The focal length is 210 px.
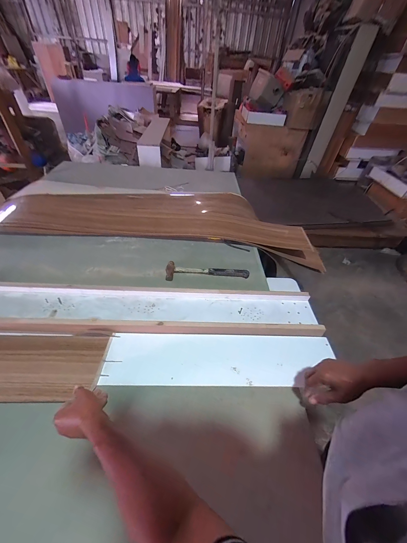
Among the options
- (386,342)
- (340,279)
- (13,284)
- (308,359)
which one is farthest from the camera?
(340,279)

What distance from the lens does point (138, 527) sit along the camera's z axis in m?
0.259

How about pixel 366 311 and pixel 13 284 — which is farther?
pixel 366 311

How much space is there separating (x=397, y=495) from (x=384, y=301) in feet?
7.399

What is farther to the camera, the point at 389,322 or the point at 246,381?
the point at 389,322

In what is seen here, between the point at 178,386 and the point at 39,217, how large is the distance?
0.968 meters

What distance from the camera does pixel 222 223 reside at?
3.414 feet

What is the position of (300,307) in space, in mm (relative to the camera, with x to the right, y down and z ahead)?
(331, 124, 728)

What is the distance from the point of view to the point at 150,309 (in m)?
0.681

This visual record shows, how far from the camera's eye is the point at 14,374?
518 mm

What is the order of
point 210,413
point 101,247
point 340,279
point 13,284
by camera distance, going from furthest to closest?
point 340,279
point 101,247
point 13,284
point 210,413

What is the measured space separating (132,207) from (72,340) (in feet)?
2.393

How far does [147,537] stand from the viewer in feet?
0.811

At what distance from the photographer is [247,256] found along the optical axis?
94.6cm

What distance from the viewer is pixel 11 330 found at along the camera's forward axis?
612mm

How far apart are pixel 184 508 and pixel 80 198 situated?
1.296 m

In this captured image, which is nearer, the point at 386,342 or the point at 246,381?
the point at 246,381

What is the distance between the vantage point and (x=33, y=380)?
1.672 ft

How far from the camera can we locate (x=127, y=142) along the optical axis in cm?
241.6

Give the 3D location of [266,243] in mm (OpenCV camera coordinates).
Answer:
(295, -133, 1003)

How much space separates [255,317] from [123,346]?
1.342ft

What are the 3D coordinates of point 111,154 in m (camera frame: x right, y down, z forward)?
(-0.975, -1.241, 2.276)

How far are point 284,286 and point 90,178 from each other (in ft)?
5.837
